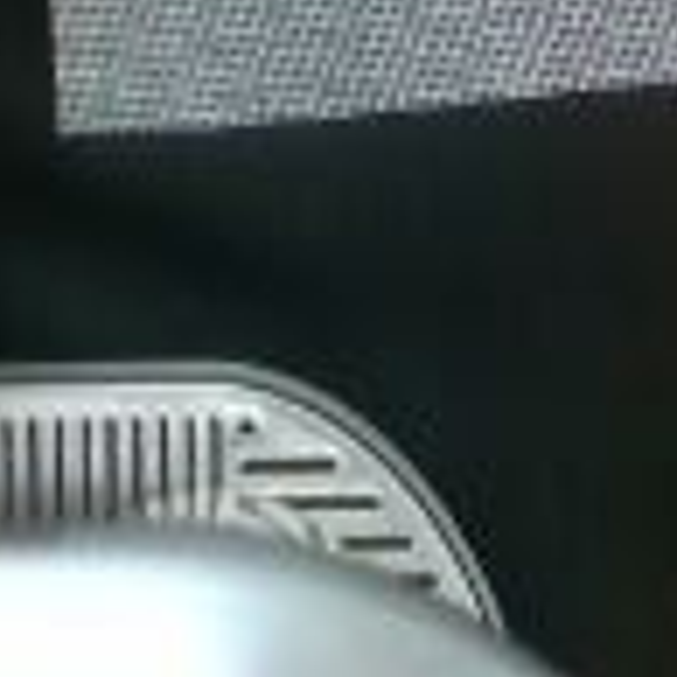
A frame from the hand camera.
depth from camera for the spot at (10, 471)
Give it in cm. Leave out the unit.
37.1

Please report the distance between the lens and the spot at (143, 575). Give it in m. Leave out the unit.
0.107

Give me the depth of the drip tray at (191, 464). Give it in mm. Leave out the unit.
370

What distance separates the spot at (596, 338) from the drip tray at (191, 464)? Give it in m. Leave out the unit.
0.098

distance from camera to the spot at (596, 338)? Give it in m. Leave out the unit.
0.399

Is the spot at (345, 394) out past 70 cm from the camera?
no

